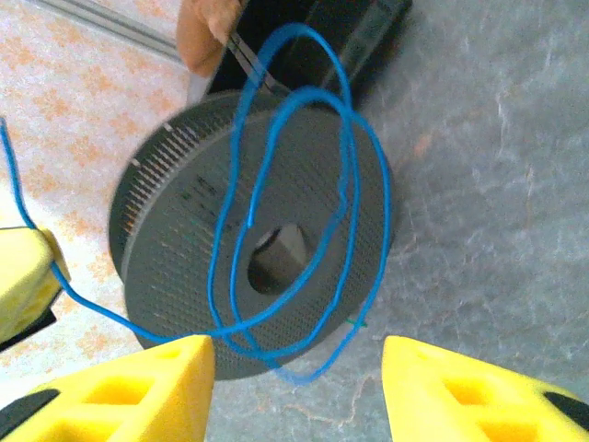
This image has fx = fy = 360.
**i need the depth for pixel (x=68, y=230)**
0.658 m

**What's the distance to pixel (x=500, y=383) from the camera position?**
0.068 m

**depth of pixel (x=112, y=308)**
0.700 m

